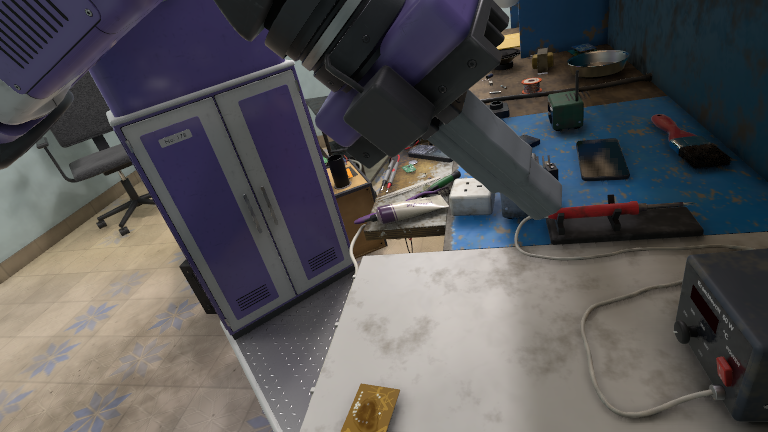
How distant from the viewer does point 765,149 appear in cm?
61.8

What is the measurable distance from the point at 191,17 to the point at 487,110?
1.05 meters

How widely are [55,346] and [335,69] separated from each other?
2337mm

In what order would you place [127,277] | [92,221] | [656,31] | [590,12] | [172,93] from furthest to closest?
[92,221] → [127,277] → [590,12] → [172,93] → [656,31]

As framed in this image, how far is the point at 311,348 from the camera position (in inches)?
52.03

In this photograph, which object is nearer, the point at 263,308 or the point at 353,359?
the point at 353,359

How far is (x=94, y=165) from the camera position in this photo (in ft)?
8.54

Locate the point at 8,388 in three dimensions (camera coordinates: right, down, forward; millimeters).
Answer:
(-1530, 703, 1754)

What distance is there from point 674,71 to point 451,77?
92.8cm

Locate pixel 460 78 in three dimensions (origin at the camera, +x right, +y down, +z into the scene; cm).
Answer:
(3.8, -6.8, 21.3)

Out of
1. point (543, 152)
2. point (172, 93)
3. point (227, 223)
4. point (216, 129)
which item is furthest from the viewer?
point (227, 223)

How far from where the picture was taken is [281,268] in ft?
4.67

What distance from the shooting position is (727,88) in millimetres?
704

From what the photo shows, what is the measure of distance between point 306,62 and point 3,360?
2.48 m

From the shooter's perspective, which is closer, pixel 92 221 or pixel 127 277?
pixel 127 277

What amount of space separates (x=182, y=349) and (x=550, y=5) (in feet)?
6.03

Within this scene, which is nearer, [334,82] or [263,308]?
[334,82]

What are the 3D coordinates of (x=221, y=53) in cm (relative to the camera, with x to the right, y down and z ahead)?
(-42.4, -42.4, 112.4)

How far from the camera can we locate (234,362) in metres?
1.61

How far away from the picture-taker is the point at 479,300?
54.4 cm

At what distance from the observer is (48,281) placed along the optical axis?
2.46 meters

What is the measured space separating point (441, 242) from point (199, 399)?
3.751ft

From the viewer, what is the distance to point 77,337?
194.9cm
